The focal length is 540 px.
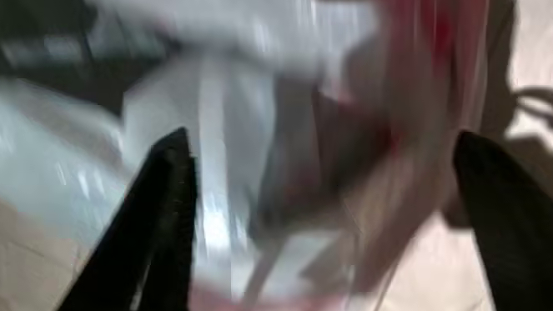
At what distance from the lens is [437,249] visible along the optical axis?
1.503ft

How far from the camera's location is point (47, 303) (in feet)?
1.95

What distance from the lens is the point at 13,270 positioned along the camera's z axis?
23.75 inches

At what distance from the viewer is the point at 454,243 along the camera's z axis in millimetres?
452

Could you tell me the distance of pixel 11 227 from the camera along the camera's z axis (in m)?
0.59

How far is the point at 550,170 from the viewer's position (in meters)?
0.42

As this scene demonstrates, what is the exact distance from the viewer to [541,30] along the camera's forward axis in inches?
15.87

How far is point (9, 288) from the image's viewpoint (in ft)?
2.00

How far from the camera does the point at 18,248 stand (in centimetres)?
59.6
